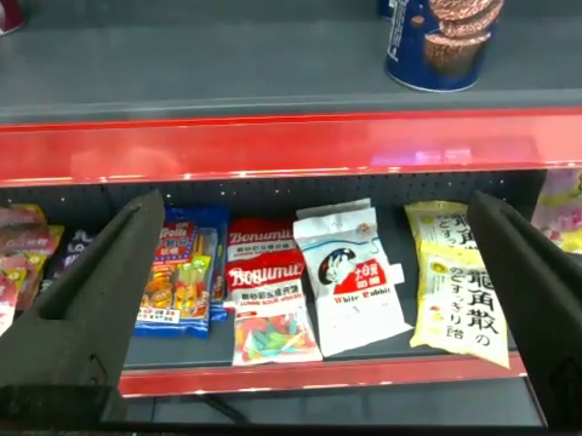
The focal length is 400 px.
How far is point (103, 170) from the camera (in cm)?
25.8
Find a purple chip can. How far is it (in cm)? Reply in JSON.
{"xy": [443, 30], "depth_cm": 24.1}
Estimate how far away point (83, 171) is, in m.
0.26
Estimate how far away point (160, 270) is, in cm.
63.1
